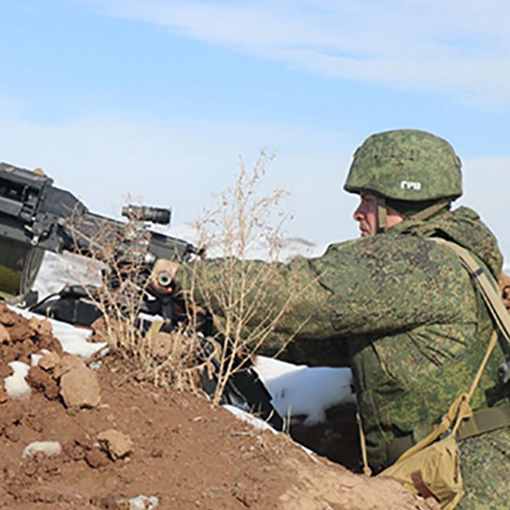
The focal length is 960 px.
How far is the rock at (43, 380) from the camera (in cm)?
385.5
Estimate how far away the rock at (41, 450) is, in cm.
356.6
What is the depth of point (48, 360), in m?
3.891
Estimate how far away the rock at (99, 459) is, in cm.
350.6
